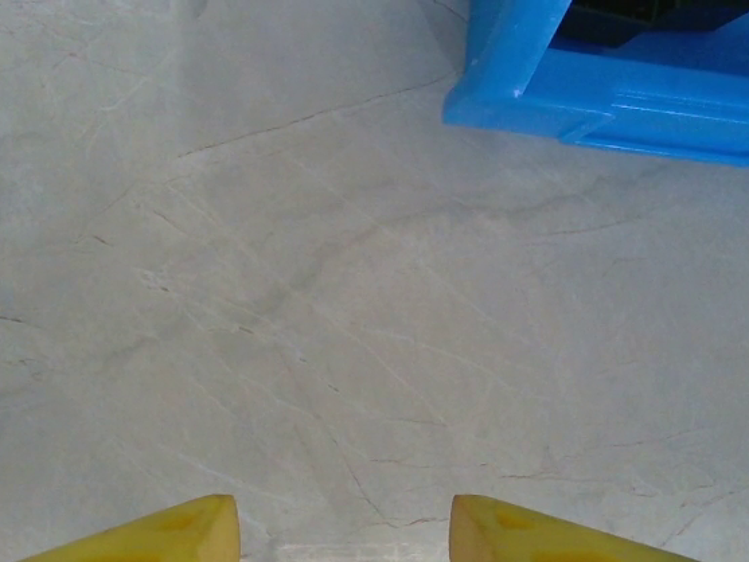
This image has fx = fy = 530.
in-plane offset from the gripper axis to the blue tray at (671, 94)	9.2 cm right and 6.6 cm up
the blue tray ahead of fingertips along the gripper's pointing direction	9.0 cm
